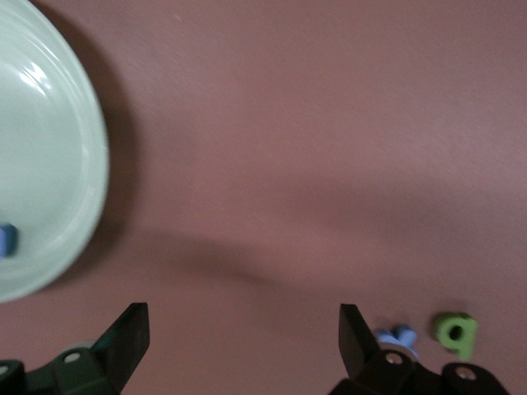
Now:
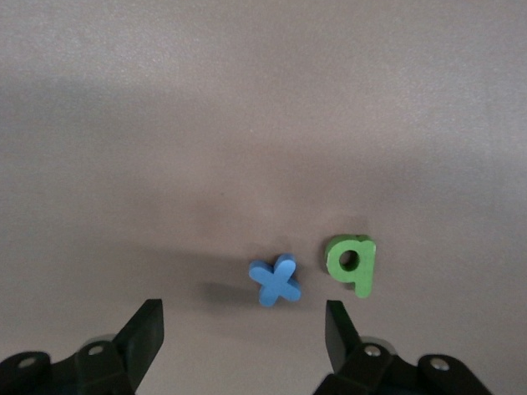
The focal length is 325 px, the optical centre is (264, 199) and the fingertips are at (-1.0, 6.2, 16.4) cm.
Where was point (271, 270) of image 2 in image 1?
[395, 337]
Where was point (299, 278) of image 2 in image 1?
[414, 343]
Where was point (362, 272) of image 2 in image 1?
[465, 342]
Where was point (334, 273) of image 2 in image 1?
[443, 341]
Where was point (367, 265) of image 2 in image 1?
[470, 338]
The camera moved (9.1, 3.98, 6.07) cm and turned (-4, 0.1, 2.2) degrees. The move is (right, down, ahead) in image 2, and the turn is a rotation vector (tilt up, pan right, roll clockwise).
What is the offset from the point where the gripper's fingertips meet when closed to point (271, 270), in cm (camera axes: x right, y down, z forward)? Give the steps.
In image 1: (395, 337)
Lens distortion: small
Without the rotation = (395, 337) rotated by (4, -0.1, -2.2) degrees = (396, 306)
Disparity in x = 396 - 271 = 125 px
Pixels from centre = 396 - 264 = 132 px
Depth = (focal length × move right - pixels from centre × move ahead) / disparity = (325 × 9.1 - 132 × 6.07) / 125 = (2957.5 - 801.24) / 125 = 2156.26 / 125 = 17.3 cm
Right of the camera = (x - centre x) × depth / focal length = (271 - 264) × 17.3 / 325 = 0.4 cm
Down from the camera = (y - centre y) × depth / focal length = (270 - 199) × 17.3 / 325 = 3.8 cm
From the fingertips = (right, down, depth) - fingertips = (0.4, 3.8, 17.3) - (-1.0, 6.2, 16.4) = (1.4, -2.4, 0.9) cm
Between the fingers? no
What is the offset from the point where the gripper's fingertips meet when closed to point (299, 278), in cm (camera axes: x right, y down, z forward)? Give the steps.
In image 1: (414, 343)
Lens distortion: small
Without the rotation = (414, 343) rotated by (4, -0.1, -2.2) degrees = (414, 311)
Disparity in x = 414 - 299 = 115 px
Pixels from centre = 414 - 264 = 150 px
Depth = (focal length × move right - pixels from centre × move ahead) / disparity = (325 × 9.1 - 150 × 6.07) / 115 = (2957.5 - 910.5) / 115 = 2047 / 115 = 17.8 cm
Right of the camera = (x - centre x) × depth / focal length = (299 - 264) × 17.8 / 325 = 1.9 cm
Down from the camera = (y - centre y) × depth / focal length = (278 - 199) × 17.8 / 325 = 4.3 cm
From the fingertips = (right, down, depth) - fingertips = (1.9, 4.3, 17.8) - (-1.0, 6.2, 16.4) = (2.9, -1.9, 1.4) cm
Between the fingers? no
